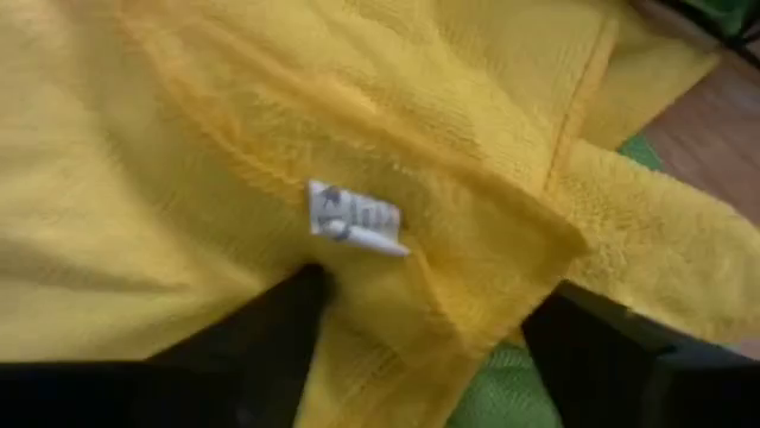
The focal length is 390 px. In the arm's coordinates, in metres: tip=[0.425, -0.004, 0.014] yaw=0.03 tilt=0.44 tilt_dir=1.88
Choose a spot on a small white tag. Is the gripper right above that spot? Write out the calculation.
Small white tag: pixel (354, 219)
Going straight down, the gripper lands at: (422, 281)
Error right in the image ≈ -0.016 m
Error up in the image ≈ 0.016 m
Image right, in the arm's axes = (cos(yaw), sin(yaw)) = (cos(0.03), sin(0.03)) = (1.000, 0.030)
Image up, in the arm's axes = (-sin(yaw), cos(yaw)) = (-0.030, 1.000)
Move = error right × image right + error up × image up = -0.016 × (1.000, 0.030) + 0.016 × (-0.030, 1.000) = (-0.016, 0.016) m
Target = tip + move = (0.425, -0.004) + (-0.016, 0.016) = (0.409, 0.012) m
Length of the move = √((-0.016)² + 0.016²) = 0.023 m
Lined up (within 0.02 m)? 0.023 ≥ 0.02, so no
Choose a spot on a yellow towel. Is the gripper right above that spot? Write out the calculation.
Yellow towel: pixel (431, 102)
Going straight down, the gripper lands at: (422, 281)
Error right in the image ≈ 0.002 m
Error up in the image ≈ 0.047 m
Image right, in the arm's axes = (cos(yaw), sin(yaw)) = (cos(0.03), sin(0.03)) = (1.000, 0.030)
Image up, in the arm's axes = (-sin(yaw), cos(yaw)) = (-0.030, 1.000)
Move = error right × image right + error up × image up = 0.002 × (1.000, 0.030) + 0.047 × (-0.030, 1.000) = (0.001, 0.047) m
Target = tip + move = (0.425, -0.004) + (0.001, 0.047) = (0.426, 0.043) m
Length of the move = √(0.001² + 0.047²) = 0.047 m
Lined up (within 0.02 m)? 0.047 ≥ 0.02, so no
